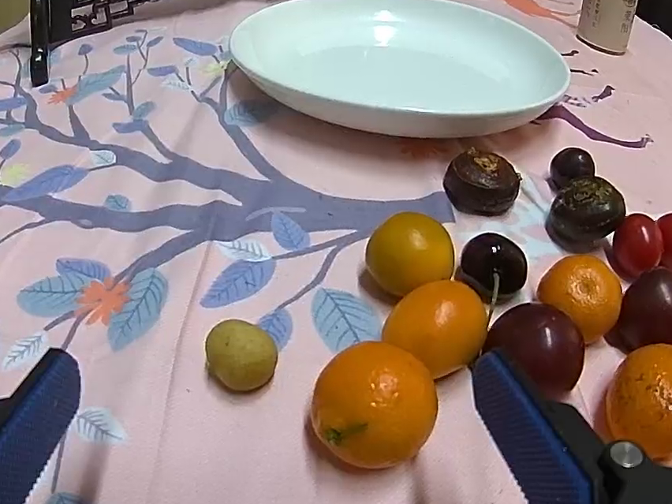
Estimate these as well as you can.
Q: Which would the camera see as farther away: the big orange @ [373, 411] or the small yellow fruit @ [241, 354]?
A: My answer is the small yellow fruit.
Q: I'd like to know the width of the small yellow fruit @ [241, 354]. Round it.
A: Around 3 cm, I'd say.
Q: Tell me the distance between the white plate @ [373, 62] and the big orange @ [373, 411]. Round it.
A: About 30 cm, straight-line.
